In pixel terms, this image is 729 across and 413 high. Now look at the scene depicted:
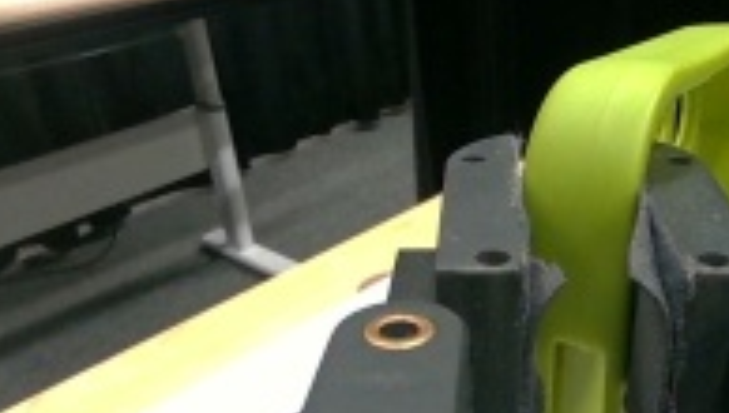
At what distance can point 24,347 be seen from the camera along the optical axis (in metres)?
1.869

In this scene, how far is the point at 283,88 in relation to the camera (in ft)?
8.593

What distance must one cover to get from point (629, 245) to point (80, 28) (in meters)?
1.198

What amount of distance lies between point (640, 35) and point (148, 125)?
1.115m

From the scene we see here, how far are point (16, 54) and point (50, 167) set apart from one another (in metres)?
0.723

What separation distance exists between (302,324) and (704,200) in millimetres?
449

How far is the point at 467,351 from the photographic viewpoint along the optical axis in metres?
0.076

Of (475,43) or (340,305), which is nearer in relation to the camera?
(340,305)

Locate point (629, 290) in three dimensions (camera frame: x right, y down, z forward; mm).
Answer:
(32, 10, 96)

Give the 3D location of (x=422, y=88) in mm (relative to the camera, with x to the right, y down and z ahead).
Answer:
(122, -234, 1639)

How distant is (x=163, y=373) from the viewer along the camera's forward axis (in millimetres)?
532

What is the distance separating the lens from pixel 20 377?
1768 millimetres

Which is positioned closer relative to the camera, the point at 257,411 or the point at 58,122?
the point at 257,411

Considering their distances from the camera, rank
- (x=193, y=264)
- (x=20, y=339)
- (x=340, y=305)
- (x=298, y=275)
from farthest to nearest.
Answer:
(x=193, y=264)
(x=20, y=339)
(x=298, y=275)
(x=340, y=305)

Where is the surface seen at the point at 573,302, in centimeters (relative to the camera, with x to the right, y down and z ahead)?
(2.6, 1.2, 9.9)

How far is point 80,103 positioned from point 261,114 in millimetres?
573

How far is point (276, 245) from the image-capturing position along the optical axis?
2.118 metres

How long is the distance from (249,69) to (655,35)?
4.709 ft

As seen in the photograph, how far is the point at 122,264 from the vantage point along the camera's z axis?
2.175m

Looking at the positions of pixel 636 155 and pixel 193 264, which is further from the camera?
pixel 193 264

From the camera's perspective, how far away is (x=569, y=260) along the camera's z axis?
0.098 metres

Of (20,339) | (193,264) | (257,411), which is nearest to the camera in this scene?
(257,411)

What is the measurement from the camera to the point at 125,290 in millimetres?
2047
